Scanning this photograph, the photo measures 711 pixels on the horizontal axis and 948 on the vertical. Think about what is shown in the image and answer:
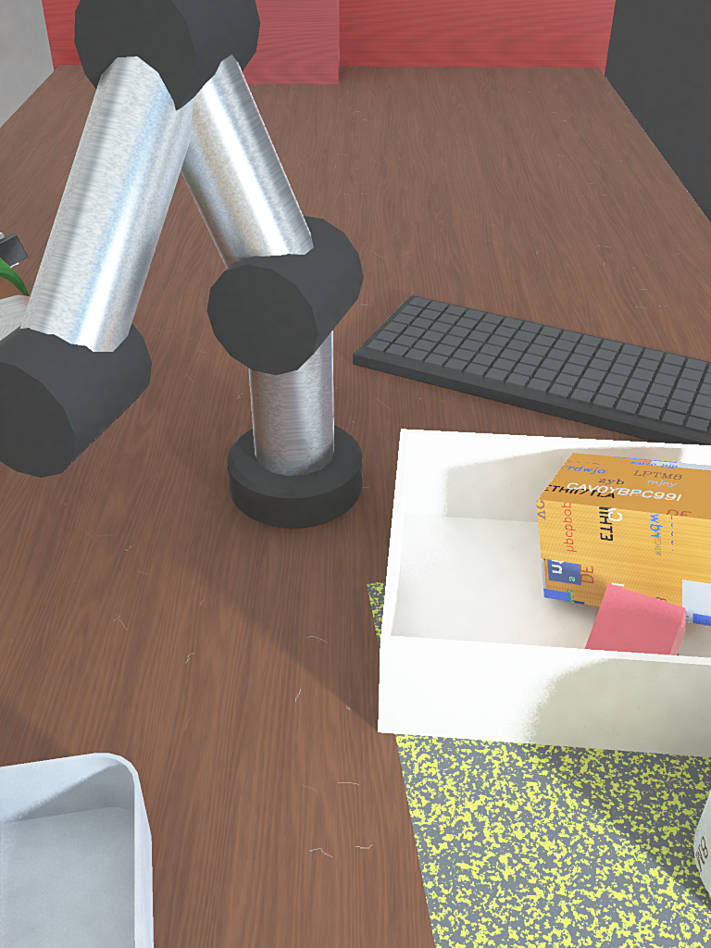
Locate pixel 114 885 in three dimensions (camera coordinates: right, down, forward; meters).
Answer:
(-0.119, 0.204, 0.478)

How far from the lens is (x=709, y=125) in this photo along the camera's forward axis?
271.3 centimetres

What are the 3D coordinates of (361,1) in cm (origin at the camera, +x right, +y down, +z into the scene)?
(1.0, -80.2, 164.0)

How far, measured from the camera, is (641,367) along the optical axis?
0.850 meters

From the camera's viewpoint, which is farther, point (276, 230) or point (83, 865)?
point (276, 230)

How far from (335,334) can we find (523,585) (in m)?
0.374

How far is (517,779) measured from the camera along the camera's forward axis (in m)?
0.531

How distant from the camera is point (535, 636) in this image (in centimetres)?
61.2

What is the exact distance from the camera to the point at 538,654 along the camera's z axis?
1.660ft

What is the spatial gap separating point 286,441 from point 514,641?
0.207 metres

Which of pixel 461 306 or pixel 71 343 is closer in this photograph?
pixel 71 343

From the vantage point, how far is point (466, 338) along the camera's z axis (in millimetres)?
897

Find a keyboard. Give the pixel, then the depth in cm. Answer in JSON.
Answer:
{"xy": [545, 370], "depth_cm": 84.5}

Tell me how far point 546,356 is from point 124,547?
1.361 feet

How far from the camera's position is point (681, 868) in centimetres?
48.9

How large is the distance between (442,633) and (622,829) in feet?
0.528

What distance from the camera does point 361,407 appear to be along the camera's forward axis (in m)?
0.828
